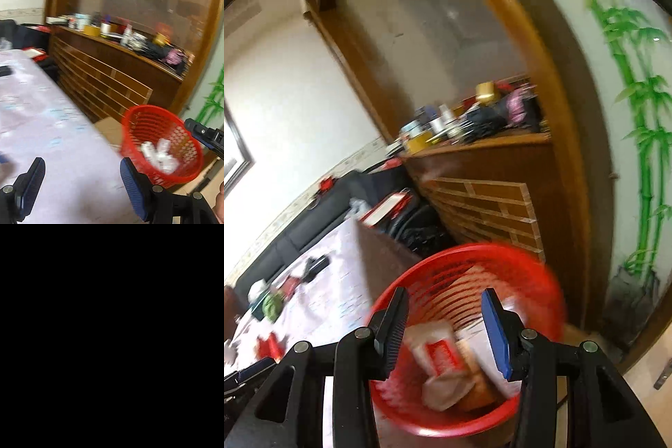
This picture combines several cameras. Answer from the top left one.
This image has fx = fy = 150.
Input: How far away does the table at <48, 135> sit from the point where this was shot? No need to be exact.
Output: Around 246 mm
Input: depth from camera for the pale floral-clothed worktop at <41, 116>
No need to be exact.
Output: Around 277 mm
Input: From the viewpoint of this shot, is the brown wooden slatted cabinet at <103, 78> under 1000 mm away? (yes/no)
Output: Yes
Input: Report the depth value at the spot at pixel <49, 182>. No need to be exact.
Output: Around 180 mm
